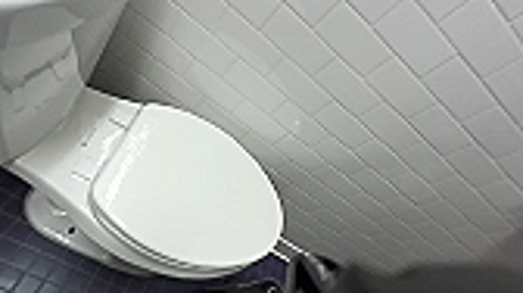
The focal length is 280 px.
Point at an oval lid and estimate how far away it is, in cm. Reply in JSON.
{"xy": [185, 194], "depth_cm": 60.2}
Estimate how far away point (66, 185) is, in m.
0.514
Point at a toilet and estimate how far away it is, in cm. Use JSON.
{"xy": [154, 197], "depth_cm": 55.7}
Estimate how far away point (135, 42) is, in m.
0.672
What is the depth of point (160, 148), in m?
0.619
